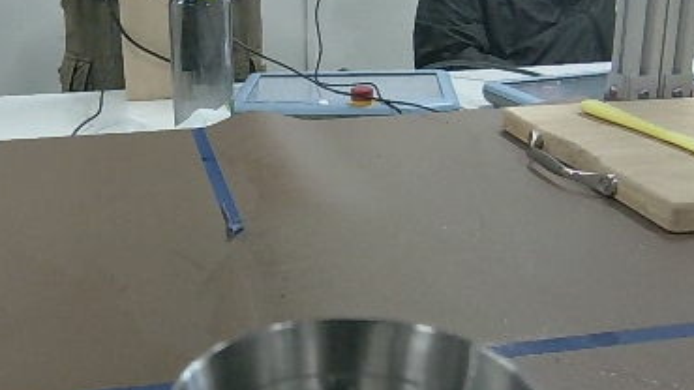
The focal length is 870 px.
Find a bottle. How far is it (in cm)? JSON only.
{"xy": [199, 8], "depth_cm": 92.9}
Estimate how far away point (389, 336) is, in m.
0.248
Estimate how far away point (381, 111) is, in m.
1.097
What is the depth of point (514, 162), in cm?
61.1
